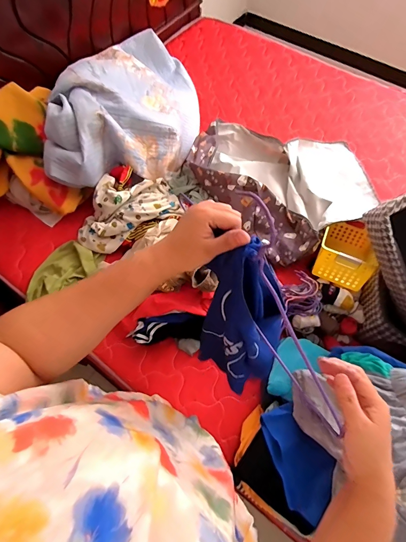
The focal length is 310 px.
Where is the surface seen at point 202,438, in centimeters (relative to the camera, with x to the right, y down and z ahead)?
(0.0, 24.8, 46.5)

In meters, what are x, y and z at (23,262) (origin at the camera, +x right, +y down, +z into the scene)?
(-0.688, -0.032, 1.196)

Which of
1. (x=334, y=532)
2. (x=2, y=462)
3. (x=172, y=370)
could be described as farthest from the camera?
(x=172, y=370)

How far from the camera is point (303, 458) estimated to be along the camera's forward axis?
75.3cm

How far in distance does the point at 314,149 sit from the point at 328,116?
23.2 cm

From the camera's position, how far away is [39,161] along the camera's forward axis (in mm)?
1150

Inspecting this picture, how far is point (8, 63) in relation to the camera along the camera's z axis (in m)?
1.176

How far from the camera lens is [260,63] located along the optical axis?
1560 millimetres

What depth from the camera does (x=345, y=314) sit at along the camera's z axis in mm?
975

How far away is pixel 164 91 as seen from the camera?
1264mm

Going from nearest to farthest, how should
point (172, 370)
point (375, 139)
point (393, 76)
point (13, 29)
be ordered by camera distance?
point (172, 370) → point (13, 29) → point (375, 139) → point (393, 76)

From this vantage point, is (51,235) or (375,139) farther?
(375,139)

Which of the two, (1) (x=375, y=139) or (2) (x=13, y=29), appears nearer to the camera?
(2) (x=13, y=29)

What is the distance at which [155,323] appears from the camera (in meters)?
0.979

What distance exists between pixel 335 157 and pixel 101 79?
0.959 metres

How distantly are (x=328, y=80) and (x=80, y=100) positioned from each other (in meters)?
1.165

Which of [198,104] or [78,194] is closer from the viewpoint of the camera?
[78,194]

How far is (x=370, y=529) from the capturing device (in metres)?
0.327

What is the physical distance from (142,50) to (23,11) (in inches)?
19.38

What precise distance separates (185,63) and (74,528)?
70.26 inches

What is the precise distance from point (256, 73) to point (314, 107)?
350 mm

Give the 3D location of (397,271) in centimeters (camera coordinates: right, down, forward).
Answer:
(48.7, 0.1, 78.2)

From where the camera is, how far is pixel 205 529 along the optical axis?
0.885 feet
